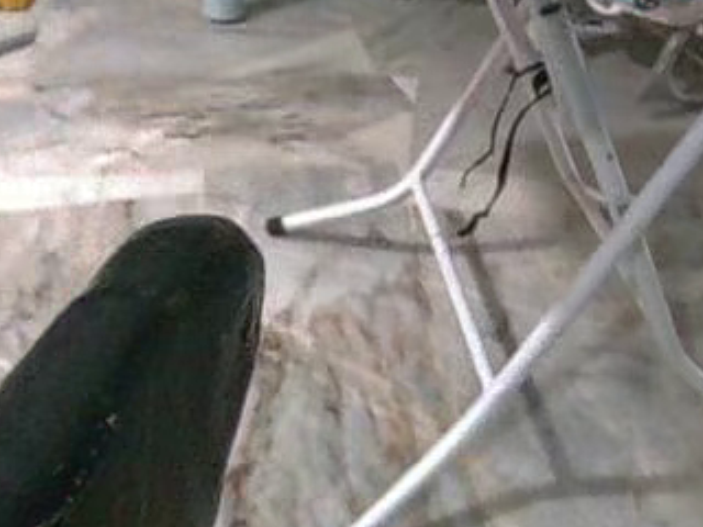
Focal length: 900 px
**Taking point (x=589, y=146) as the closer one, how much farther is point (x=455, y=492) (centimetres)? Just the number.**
21.8

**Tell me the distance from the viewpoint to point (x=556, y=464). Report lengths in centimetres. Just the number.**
98.6

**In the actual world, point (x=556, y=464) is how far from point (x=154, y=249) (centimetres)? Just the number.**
95.7

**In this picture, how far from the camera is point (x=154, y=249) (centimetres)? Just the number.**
9.0

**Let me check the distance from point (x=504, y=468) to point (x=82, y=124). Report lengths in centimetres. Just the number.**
90.7

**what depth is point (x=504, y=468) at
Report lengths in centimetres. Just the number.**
98.2

